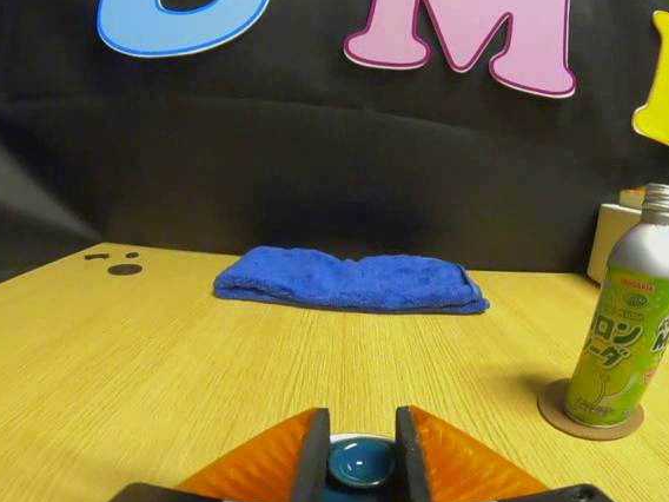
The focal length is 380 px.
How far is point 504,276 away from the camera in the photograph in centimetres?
62.5

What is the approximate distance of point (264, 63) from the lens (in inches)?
19.63

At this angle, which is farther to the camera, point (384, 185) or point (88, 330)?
point (384, 185)

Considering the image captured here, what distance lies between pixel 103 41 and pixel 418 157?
584 mm

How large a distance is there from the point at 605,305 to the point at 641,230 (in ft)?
0.194

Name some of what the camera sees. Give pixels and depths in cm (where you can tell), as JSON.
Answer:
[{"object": "water bottle", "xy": [633, 317]}, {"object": "teacup lid", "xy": [359, 476], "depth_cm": 10.3}]

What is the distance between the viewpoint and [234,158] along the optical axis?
22.43 inches

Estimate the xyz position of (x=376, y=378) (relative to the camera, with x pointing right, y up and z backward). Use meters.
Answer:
(0.032, -0.119, -0.296)

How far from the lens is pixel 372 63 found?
494 millimetres

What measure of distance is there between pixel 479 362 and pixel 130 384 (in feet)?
0.986

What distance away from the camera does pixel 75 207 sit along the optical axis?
0.609 m

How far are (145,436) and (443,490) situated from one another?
7.74 inches

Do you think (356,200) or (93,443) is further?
(356,200)

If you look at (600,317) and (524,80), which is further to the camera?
(524,80)

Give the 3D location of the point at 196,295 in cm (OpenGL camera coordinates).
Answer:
(-17.9, -6.4, -46.5)

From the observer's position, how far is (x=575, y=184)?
0.564 metres

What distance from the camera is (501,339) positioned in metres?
0.371

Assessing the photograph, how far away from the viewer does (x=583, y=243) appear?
2.022 feet
